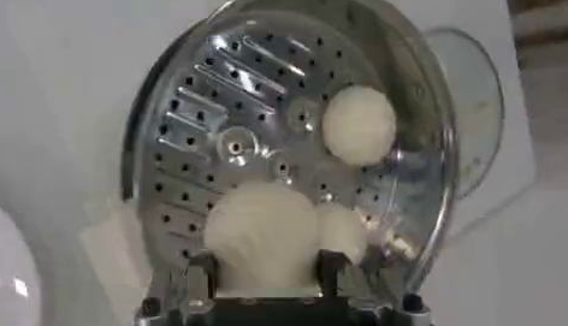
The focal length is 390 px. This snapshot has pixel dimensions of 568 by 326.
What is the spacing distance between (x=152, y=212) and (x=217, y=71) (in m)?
0.131

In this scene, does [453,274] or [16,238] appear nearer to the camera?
[16,238]

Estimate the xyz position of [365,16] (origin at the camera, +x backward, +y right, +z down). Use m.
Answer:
(-0.344, 0.069, -0.125)

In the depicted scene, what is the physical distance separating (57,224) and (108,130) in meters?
0.118

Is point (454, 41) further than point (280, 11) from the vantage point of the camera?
Yes

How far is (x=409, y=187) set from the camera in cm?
41.7

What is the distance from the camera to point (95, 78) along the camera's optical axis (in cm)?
42.2

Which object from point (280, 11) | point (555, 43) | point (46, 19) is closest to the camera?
point (280, 11)

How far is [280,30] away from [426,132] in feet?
0.566

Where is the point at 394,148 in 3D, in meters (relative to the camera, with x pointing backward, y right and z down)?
(-0.432, 0.117, -0.015)

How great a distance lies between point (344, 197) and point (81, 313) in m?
0.323

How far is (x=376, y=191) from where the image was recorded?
425 millimetres

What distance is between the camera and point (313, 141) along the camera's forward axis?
387 mm

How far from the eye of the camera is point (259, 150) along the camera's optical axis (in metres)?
0.359

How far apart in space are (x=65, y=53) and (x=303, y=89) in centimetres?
26.2

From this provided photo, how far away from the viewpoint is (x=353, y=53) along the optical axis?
402 mm

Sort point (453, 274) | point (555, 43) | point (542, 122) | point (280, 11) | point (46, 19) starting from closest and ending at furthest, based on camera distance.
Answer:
point (280, 11)
point (46, 19)
point (453, 274)
point (542, 122)
point (555, 43)

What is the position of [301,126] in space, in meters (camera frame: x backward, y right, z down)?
(-0.380, 0.016, -0.034)

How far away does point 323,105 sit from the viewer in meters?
0.390

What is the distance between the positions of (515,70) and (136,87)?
2.214 feet

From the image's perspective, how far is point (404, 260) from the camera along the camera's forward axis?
37.8 cm

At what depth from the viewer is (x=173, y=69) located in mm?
303

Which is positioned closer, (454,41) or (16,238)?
(16,238)
